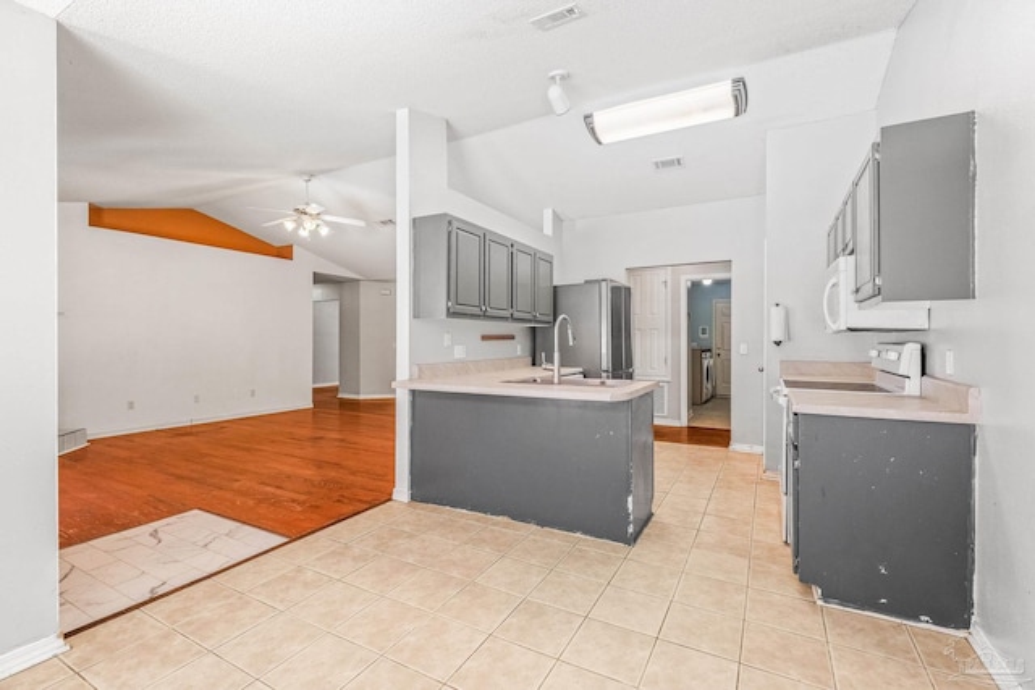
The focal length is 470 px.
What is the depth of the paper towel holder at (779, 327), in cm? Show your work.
Edge pixels: (778, 302), (778, 346)
True span ≈ 36.8 cm
Apparent span = 346 − 302 = 44 px
Depth = focal length × true span ÷ apparent span = 470 × 36.8 ÷ 44 = 393.1 cm
